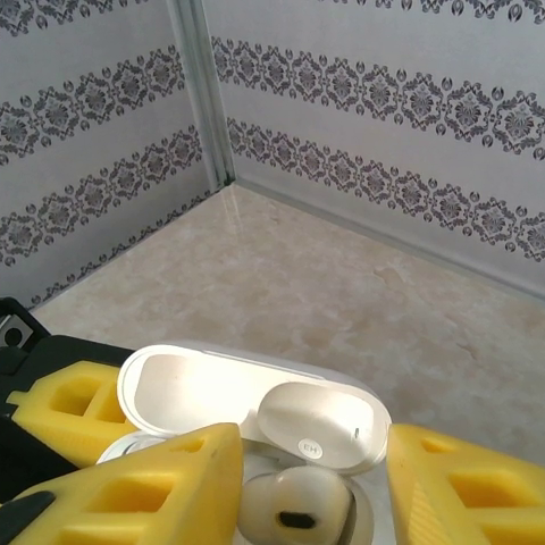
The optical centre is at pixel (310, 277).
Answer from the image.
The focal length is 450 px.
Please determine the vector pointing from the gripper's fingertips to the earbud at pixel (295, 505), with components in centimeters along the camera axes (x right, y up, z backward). -0.3, -0.9, 0.7
